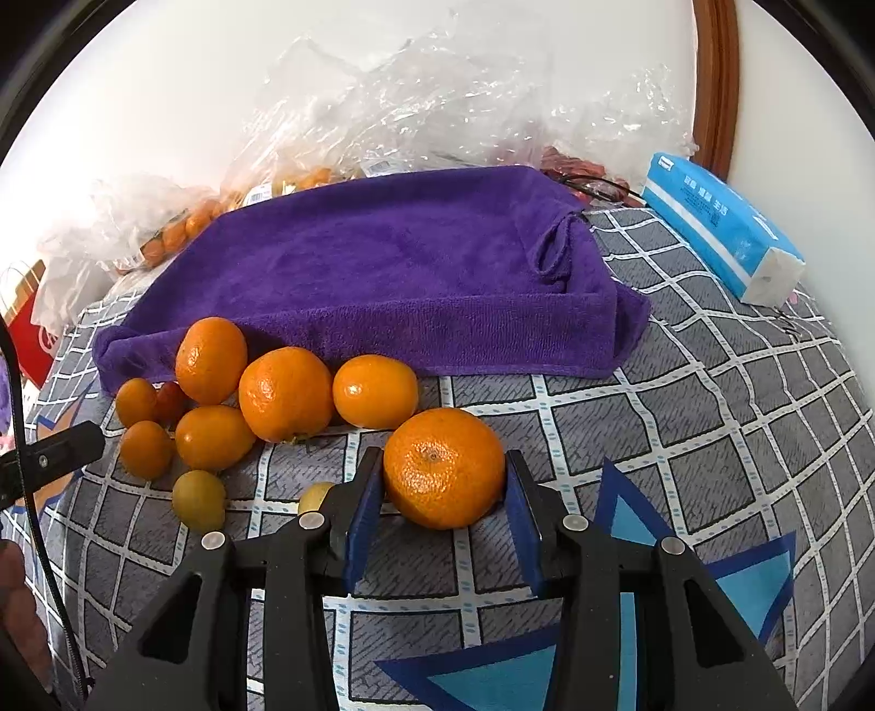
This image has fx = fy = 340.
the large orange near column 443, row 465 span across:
39 mm
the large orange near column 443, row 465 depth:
98 mm
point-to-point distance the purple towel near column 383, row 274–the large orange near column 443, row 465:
153 mm
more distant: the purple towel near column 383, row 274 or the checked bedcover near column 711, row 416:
the purple towel
